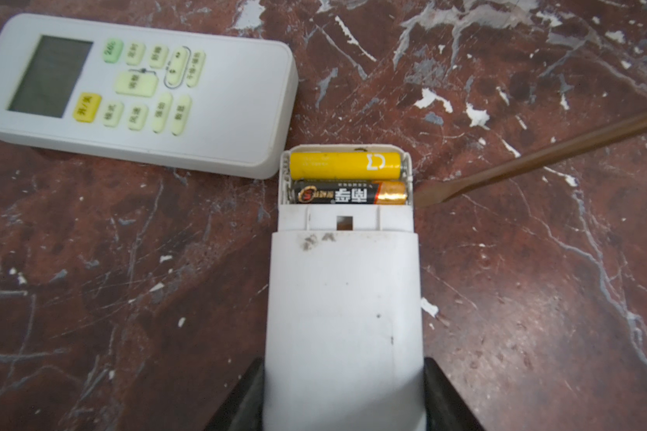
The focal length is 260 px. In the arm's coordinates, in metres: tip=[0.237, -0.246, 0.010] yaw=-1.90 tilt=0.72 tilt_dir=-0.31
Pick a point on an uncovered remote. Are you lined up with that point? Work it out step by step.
Uncovered remote: pixel (342, 296)
Spot straight below the gripper: (344, 377)
Gap right in the image ≈ -0.001 m
Gap up in the image ≈ 0.026 m
Image right, in the arm's axes = (cos(yaw), sin(yaw)) = (cos(-1.90), sin(-1.90)) = (-0.323, -0.946)
Image up, in the arm's axes = (-sin(yaw), cos(yaw)) = (0.946, -0.323)
Move = gap right × image right + gap up × image up = -0.001 × (-0.323, -0.946) + 0.026 × (0.946, -0.323) = (0.025, -0.007) m
Target = tip + move = (0.237, -0.246) + (0.025, -0.007) = (0.262, -0.253) m
Distance to move = √(0.025² + (-0.007)²) = 0.026 m
Lined up (within 0.02 m)? 0.026 ≥ 0.02, so no
